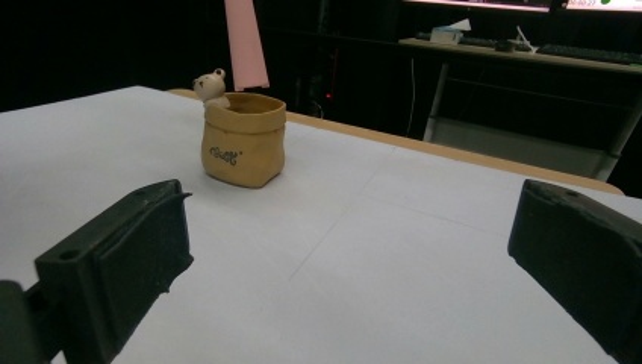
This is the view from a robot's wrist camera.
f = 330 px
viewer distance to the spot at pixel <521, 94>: 4.7 feet
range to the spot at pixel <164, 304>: 0.6 feet
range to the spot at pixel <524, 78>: 4.6 feet
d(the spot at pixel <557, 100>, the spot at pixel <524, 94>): 0.4 feet
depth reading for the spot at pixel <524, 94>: 4.7 feet
